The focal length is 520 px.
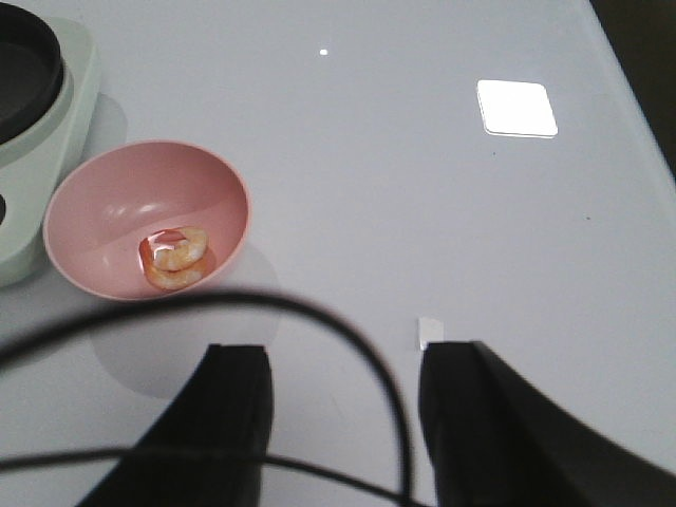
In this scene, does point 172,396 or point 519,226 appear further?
point 519,226

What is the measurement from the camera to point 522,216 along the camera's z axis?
1.506 feet

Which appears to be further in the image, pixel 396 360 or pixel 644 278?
pixel 644 278

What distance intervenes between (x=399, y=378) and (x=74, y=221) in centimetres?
25.4

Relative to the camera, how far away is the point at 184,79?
516 mm

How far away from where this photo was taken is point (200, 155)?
396mm

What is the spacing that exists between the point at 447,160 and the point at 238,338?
0.255 meters

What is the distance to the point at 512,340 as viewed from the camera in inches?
15.46

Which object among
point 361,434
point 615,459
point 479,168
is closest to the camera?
point 615,459

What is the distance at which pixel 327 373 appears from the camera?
14.45 inches

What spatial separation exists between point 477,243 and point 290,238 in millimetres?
157

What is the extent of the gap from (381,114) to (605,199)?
0.727ft

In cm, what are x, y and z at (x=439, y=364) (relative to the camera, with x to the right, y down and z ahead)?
(1.9, 2.3, 9.5)

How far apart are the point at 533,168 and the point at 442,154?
0.286 ft

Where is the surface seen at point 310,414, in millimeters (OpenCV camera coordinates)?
(-17, 116, 350)

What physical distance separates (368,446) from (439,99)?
1.145 ft

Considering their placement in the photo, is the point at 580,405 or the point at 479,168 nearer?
the point at 580,405

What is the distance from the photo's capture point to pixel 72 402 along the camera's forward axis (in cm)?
34.2

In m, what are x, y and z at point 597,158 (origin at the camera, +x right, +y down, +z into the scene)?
(0.253, -0.079, 0.506)

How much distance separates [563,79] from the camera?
1.863ft

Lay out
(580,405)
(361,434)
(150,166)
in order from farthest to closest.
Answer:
(150,166), (580,405), (361,434)

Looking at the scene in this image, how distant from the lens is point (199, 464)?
0.073 m

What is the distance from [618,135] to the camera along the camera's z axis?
526mm
